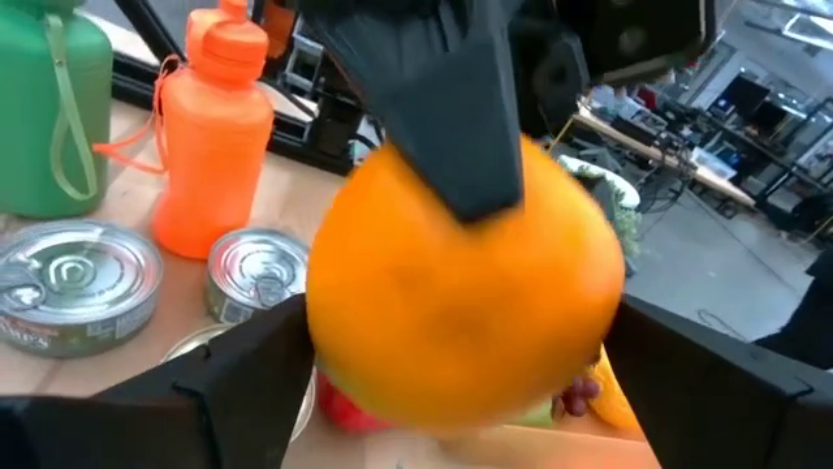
Looking at the gripper, is the bottle at <215, 125> off to its left or its right?
Answer:
left
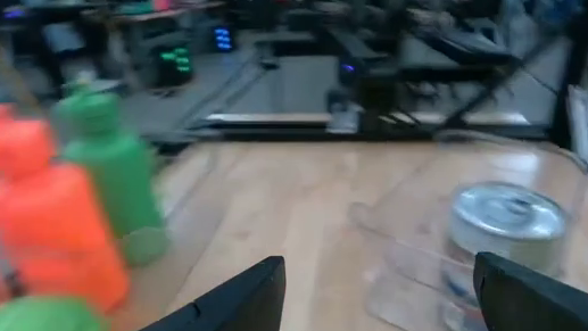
Looking at the gripper, is the pull-tab lid at <504, 208> off to its left or its right?
Answer:
right
